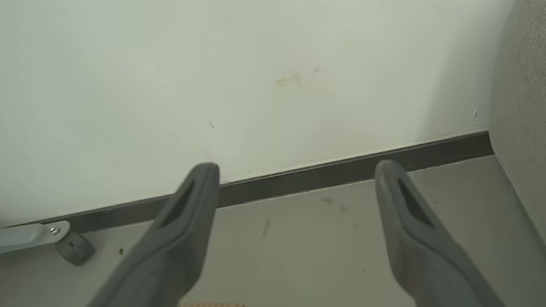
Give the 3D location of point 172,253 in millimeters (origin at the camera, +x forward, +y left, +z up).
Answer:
(83, 20, -21)

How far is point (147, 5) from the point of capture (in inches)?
18.91

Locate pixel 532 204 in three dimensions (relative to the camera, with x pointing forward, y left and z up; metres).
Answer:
(0.361, -0.253, -0.049)

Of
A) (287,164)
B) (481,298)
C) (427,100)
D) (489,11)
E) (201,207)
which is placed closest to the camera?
(481,298)

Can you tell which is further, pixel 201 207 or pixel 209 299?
pixel 209 299

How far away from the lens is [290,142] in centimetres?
60.7

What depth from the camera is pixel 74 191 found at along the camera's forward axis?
2.369ft

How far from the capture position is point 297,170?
644mm

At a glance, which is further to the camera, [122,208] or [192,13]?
[122,208]

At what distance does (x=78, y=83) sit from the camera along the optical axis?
563 mm

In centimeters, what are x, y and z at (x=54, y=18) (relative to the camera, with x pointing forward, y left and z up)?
(50.2, 26.1, 16.1)

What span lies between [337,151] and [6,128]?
501mm

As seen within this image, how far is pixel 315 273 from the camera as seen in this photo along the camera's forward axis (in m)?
0.556

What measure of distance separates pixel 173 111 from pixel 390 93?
0.306 m

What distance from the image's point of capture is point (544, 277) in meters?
0.427

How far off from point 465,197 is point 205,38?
420 mm

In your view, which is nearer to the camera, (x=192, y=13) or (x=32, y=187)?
(x=192, y=13)

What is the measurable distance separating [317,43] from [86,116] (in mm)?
353

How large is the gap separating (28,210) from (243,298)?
464 millimetres

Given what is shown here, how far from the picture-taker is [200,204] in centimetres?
9.6

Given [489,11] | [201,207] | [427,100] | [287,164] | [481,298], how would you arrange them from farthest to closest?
[287,164], [427,100], [489,11], [201,207], [481,298]

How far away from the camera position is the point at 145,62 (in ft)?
1.749

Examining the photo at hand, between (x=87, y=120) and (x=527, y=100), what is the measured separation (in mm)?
568
